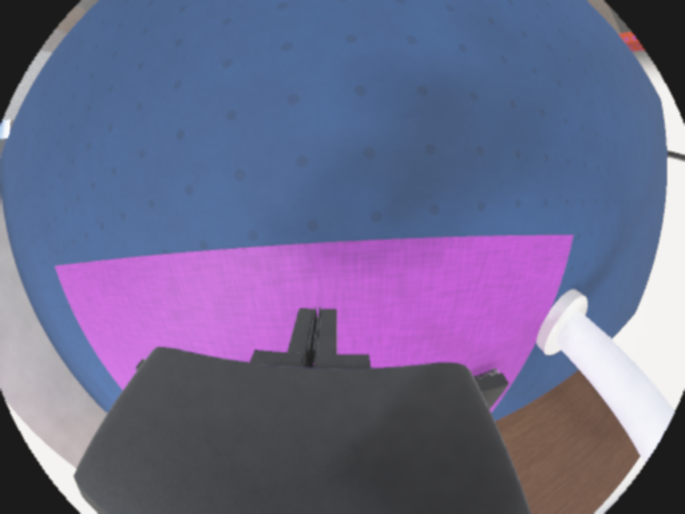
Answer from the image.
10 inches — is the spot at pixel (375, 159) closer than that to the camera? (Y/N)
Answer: Y
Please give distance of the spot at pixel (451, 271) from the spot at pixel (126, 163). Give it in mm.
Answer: 260
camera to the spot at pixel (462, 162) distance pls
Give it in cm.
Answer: 12.5
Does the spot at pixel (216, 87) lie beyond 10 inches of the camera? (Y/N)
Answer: N
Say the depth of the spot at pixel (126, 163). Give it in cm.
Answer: 10.7
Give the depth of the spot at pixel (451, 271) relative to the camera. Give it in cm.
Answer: 15.3
